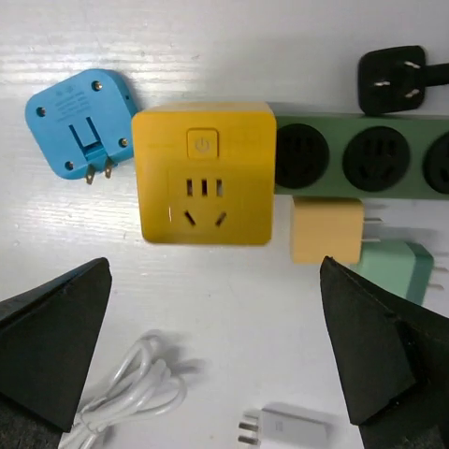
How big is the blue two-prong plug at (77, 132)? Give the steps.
True size ~ 6.7 cm
Edge pixels: (42, 151), (135, 104)
Size in the image = sqrt((135 - 42)**2 + (151 - 104)**2) = 104 px
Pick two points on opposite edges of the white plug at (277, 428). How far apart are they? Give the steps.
True size ~ 7.1 cm
Edge pixels: (240, 428), (325, 428)
Size in the image = 325 - 240 = 85 px
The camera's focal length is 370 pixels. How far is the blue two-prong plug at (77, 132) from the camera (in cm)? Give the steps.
Distance = focal length * true size / size in the image = 370 * 6.7 / 104 = 23.8 cm
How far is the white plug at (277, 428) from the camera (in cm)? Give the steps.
Distance = focal length * true size / size in the image = 370 * 7.1 / 85 = 30.9 cm
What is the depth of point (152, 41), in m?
0.220
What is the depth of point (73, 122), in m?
0.224
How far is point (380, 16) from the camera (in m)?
0.207
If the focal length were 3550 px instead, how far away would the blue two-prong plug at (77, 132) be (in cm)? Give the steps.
Distance = focal length * true size / size in the image = 3550 * 6.7 / 104 = 228.7 cm
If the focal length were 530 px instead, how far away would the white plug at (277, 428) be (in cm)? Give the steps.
Distance = focal length * true size / size in the image = 530 * 7.1 / 85 = 44.3 cm
